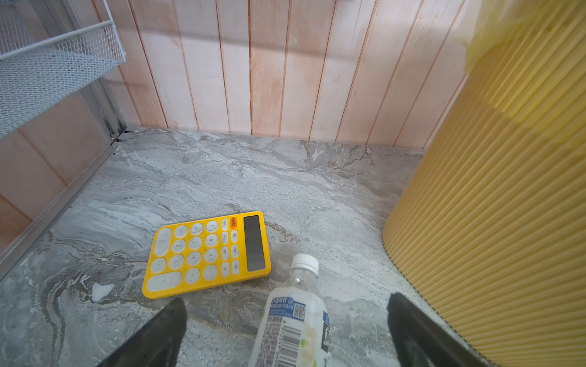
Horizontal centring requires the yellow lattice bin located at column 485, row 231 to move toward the left.
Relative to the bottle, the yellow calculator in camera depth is farther.
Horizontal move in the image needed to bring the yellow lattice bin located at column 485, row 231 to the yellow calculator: left.
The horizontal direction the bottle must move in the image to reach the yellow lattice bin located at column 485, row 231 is right.
